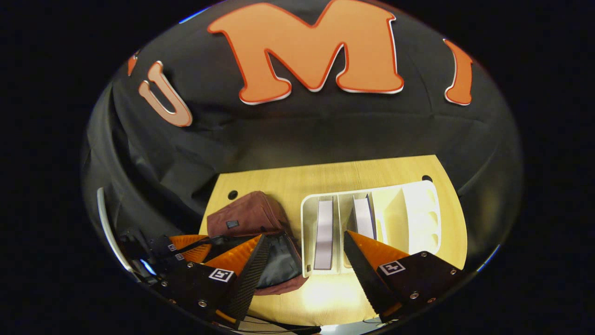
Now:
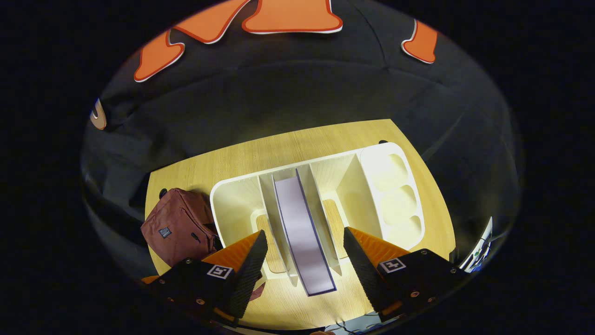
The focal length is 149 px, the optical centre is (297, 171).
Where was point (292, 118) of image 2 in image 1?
[357, 152]
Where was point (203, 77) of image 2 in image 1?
[299, 114]
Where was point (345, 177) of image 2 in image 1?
[391, 204]
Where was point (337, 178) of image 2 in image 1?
[385, 204]
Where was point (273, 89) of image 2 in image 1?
[349, 130]
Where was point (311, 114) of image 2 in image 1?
[373, 150]
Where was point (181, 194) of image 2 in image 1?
[265, 197]
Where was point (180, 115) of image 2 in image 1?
[270, 137]
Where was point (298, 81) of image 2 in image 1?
[368, 127]
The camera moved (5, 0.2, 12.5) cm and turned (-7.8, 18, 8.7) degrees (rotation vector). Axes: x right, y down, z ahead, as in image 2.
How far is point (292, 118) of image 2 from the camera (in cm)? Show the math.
In image 1: (357, 152)
Lens distortion: too large to triangulate
Depth by eye ≈ 41.0 cm
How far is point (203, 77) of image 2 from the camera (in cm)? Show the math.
In image 1: (299, 114)
Lens distortion: too large to triangulate
Depth by eye ≈ 18.4 cm
